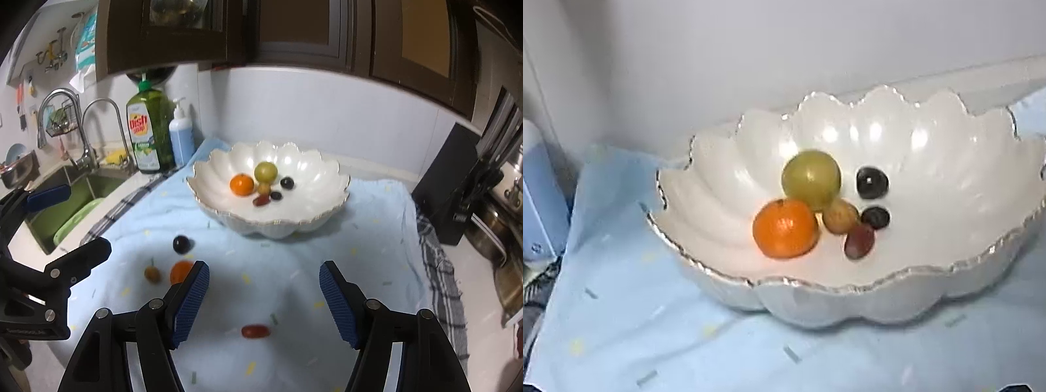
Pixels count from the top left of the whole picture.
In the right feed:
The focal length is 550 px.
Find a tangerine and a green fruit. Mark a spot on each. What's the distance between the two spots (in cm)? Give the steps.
Tangerine: pixel (786, 227), depth ≈ 38.1 cm
Green fruit: pixel (809, 173), depth ≈ 41.9 cm
Difference across the image ≈ 4.6 cm
Depth difference = 41.9 − 38.1 = 3.8 cm
Distance = √(difference across the image² + depth difference²) = √(4.6² + 3.8²) = 6.0 cm
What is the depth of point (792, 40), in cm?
47.7
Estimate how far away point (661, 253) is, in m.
0.443
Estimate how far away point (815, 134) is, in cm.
48.8
